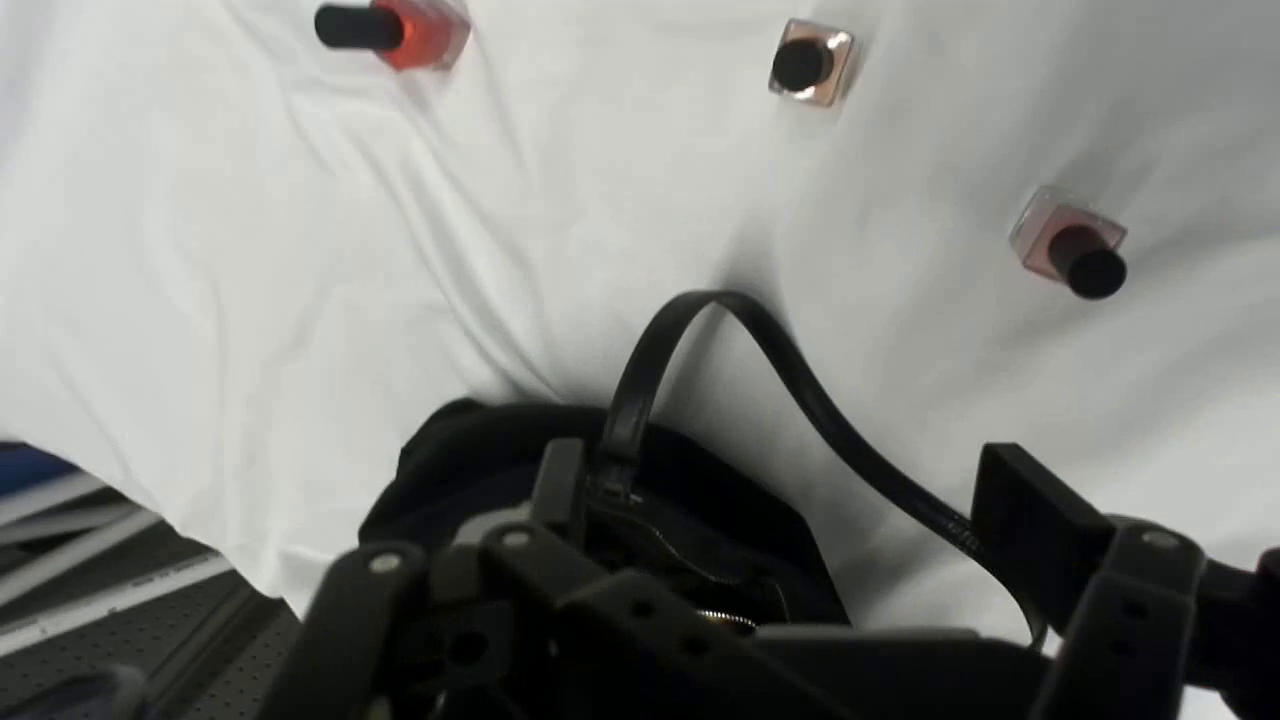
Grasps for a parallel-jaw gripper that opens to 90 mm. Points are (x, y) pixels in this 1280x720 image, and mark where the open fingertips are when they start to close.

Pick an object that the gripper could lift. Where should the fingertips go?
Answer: [[1032, 291], [1126, 210]]

